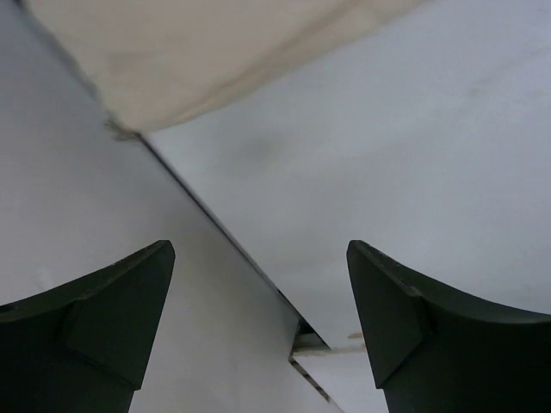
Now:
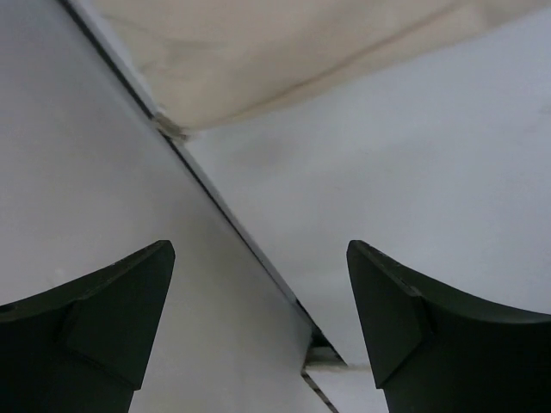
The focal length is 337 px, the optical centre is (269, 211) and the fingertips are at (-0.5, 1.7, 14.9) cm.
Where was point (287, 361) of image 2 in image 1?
[275, 349]
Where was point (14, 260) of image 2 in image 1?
out of view
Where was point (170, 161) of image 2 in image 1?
[147, 161]
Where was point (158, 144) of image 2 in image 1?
[133, 146]
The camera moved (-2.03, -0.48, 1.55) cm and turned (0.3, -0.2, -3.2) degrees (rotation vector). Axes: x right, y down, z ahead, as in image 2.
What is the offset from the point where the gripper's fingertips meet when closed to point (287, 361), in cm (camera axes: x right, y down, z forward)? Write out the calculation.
Match in image 1: (275, 349)
Lens distortion: small
Without the rotation = (275, 349) rotated by (-0.3, 0.2, 3.2) degrees = (268, 351)
Parallax in x = 268 - 287 = -19 px
Pixels from centre = 268 - 269 = -1 px
Depth = (focal length * move right - pixels from centre * move ahead) / parallax = (337 * (-2.03) - (-1) * 1.55) / (-19) = (-684.11 - (-1.55)) / (-19) = -682.56 / (-19) = 35.9 cm
Right of the camera ~ 1.9 cm
Down from the camera ~ 16.2 cm
Offset = (right, down, depth) - fingertips = (1.9, 16.2, 35.9) - (-0.5, 1.7, 14.9) = (2.4, 14.5, 21.0) cm
Would the fingertips close on that exact spot? no
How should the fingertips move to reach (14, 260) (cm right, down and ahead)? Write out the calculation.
Match in image 1: out of view, so can't triangulate
Estimated depth ~ 19.3 cm
Right of the camera ~ -14.8 cm
Down from the camera ~ 2.8 cm
Offset = (right, down, depth) - fingertips = (-14.8, 2.8, 19.3) - (-0.5, 1.7, 14.9) = (-14.3, 1.1, 4.4) cm
Would the fingertips close on that exact spot? no
